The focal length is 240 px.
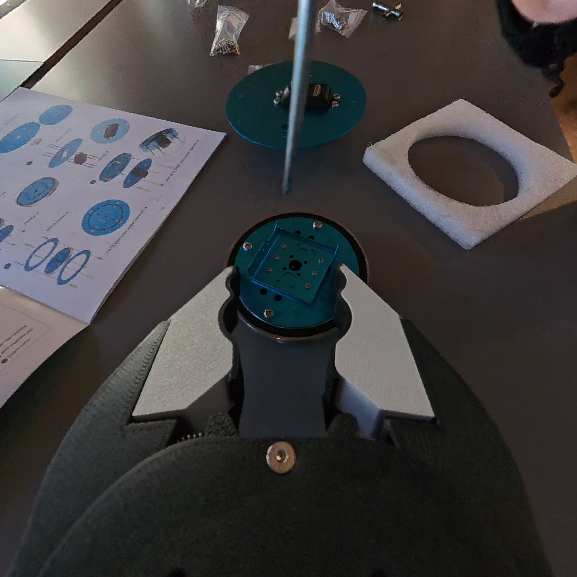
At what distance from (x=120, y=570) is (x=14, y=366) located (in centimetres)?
17.6

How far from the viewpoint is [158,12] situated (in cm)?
36.7

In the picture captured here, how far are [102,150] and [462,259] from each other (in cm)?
34.0

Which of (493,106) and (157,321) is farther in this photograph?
(493,106)

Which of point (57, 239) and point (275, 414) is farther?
point (57, 239)

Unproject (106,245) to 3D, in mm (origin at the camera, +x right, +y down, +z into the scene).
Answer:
(-145, -34, 193)

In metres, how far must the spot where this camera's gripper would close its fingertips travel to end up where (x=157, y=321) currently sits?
0.098

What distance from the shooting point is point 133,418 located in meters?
0.061

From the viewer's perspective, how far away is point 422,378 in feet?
0.230

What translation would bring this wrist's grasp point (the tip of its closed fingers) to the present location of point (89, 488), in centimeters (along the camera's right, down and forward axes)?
(-4.0, 5.5, -10.4)

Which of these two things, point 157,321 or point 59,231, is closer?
point 157,321

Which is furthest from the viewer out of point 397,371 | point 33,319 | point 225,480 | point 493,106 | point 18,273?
point 493,106

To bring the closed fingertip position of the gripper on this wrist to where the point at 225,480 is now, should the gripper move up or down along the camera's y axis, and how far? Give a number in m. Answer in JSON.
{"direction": "down", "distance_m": 0.052}

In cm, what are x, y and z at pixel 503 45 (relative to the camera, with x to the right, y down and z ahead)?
(25.2, -28.5, 28.4)

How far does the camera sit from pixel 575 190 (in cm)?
19.3

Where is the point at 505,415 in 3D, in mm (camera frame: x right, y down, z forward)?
(120, 70, 134)

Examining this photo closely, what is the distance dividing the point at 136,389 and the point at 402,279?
0.164m

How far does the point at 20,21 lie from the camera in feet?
1.242

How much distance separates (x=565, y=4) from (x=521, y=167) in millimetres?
152

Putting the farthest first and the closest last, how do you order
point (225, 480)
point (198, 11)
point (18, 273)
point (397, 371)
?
point (198, 11), point (18, 273), point (397, 371), point (225, 480)

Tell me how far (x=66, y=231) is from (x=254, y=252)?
168mm

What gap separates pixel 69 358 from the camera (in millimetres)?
159

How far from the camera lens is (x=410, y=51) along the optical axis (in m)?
0.289

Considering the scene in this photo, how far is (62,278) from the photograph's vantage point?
182 millimetres

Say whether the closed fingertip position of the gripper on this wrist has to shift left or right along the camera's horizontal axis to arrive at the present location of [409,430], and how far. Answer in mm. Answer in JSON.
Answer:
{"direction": "right", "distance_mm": 30}

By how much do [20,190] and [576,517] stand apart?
44.6 cm

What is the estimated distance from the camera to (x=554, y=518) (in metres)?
0.115
